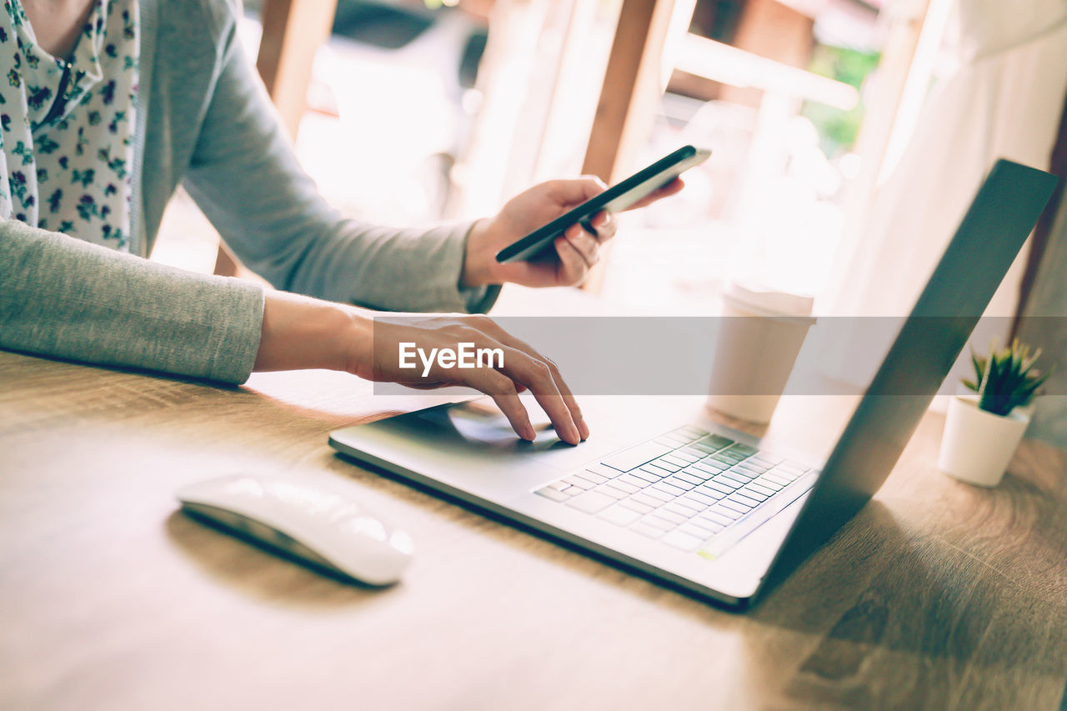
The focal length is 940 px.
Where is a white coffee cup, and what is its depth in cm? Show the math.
Location: (757, 349)
Edge pixels: (736, 417), (773, 291)
Apparent size = √((773 - 736)² + (417 - 291)²) = 131 px
Real size ≈ 10.0 cm
Depth = focal length · real size / apparent size = 940 · 10.0 / 131 = 71.8 cm
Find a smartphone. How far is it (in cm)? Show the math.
Location: (605, 202)
Edge pixels: (498, 261), (705, 149)
Apparent size = √((705 - 498)² + (261 - 149)²) = 235 px
Real size ≈ 15.9 cm
Depth = focal length · real size / apparent size = 940 · 15.9 / 235 = 63.6 cm
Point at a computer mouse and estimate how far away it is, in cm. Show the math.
Location: (303, 523)
Edge pixels: (183, 487), (410, 558)
Apparent size = √((410 - 183)² + (558 - 487)²) = 238 px
Real size ≈ 9.5 cm
Depth = focal length · real size / apparent size = 940 · 9.5 / 238 = 37.5 cm
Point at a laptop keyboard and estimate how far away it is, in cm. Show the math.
Location: (684, 488)
Edge pixels: (534, 493), (806, 486)
Apparent size = √((806 - 534)² + (493 - 486)²) = 272 px
Real size ≈ 14.7 cm
Depth = focal length · real size / apparent size = 940 · 14.7 / 272 = 50.8 cm
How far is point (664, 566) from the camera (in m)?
0.42
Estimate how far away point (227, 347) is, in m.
0.52
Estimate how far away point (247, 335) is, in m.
0.52
